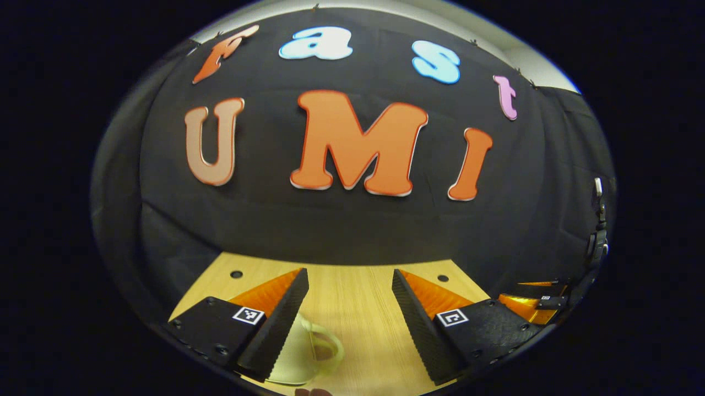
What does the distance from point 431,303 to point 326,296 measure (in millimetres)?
404

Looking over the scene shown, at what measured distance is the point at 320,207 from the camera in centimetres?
40.7

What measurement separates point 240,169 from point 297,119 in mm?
205

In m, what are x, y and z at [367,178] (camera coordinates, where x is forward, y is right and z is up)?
(0.370, 0.034, 0.055)

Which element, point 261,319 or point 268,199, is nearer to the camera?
point 261,319

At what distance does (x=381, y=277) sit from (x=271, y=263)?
36.5cm

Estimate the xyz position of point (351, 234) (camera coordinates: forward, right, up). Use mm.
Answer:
(444, 0, -98)

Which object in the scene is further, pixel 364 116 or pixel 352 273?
pixel 352 273

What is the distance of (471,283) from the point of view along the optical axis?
0.396 meters

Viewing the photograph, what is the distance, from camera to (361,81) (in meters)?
0.276

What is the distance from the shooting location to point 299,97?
293mm

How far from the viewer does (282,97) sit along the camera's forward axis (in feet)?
0.956

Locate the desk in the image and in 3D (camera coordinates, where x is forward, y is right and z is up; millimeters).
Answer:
(352, 308), at (365, 3, -304)

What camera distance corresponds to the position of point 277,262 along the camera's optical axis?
524mm

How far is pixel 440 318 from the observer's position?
0.063 metres

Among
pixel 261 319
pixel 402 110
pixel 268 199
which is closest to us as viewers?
pixel 261 319

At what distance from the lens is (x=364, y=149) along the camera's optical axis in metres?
0.336

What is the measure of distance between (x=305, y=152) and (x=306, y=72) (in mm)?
206
